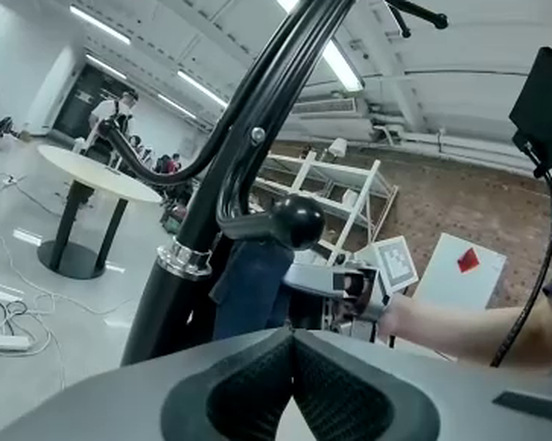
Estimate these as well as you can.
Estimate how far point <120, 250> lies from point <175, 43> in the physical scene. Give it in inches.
135.4 inches
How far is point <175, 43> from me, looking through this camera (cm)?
315.1 centimetres
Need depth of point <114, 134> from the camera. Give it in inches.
7.6 inches
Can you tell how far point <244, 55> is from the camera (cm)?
277.3 centimetres
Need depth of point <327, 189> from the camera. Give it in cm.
324.5 centimetres
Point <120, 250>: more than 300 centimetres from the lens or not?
nope
